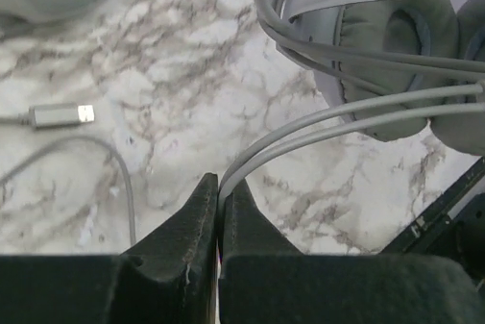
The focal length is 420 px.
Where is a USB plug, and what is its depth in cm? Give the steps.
Pixel: (62, 115)
Edges: (30, 117), (93, 112)
Size in pixels = sqrt((93 - 30)^2 + (117 - 112)^2) = 63 px
True size: about 4.7 cm
Distance from the camera = focal length * true size / size in pixels = 420 * 4.7 / 63 = 31.3 cm
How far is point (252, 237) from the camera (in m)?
0.086
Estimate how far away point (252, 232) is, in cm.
9.0
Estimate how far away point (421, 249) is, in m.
0.481
